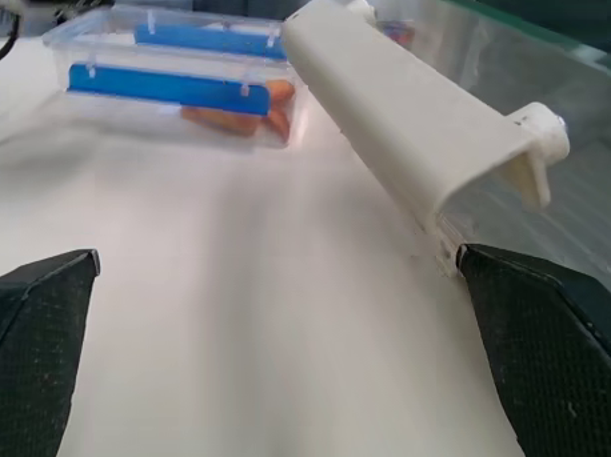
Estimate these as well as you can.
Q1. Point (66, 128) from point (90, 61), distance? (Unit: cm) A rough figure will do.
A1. 6

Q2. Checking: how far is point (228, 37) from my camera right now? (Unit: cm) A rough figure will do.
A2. 48

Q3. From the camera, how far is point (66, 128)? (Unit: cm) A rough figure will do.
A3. 40

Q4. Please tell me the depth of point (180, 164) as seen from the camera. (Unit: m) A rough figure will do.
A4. 0.37

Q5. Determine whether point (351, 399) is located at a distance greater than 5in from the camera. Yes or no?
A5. yes

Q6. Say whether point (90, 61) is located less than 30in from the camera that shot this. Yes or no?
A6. yes

